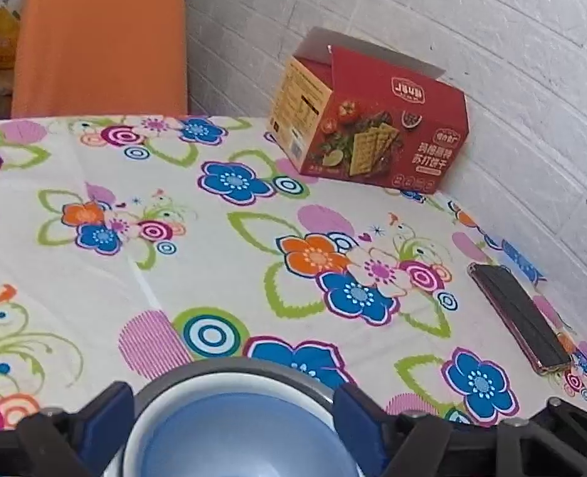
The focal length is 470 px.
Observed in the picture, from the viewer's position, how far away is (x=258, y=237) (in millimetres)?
419

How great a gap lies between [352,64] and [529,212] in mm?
301

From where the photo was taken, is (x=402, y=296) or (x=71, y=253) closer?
(x=71, y=253)

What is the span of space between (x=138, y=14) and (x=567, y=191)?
837 mm

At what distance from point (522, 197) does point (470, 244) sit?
10.2 centimetres

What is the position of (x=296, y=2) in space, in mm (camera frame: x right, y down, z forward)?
(16, -480, 864)

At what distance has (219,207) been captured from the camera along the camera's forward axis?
17.12 inches

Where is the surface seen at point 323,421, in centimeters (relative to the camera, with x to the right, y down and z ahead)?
(1.7, 9.3, 22.5)

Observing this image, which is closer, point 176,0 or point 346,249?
point 346,249

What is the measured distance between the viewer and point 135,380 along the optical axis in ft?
0.845

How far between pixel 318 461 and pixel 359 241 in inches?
11.16

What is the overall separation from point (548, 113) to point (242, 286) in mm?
458

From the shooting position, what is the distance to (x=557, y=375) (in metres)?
0.426

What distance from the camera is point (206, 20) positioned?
112.6 centimetres

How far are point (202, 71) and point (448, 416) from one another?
107.3 cm

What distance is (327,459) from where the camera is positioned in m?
0.219

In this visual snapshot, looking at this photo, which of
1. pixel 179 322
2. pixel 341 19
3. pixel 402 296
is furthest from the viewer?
pixel 341 19

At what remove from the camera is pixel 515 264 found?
1.866 ft

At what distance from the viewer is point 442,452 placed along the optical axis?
0.082m

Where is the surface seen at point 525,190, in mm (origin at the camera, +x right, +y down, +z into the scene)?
(311, -68, 571)

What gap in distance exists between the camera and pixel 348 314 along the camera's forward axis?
0.380 meters

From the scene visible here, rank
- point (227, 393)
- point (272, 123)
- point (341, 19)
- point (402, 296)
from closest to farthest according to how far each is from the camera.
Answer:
point (227, 393)
point (402, 296)
point (272, 123)
point (341, 19)

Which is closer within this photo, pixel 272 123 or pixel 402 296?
pixel 402 296
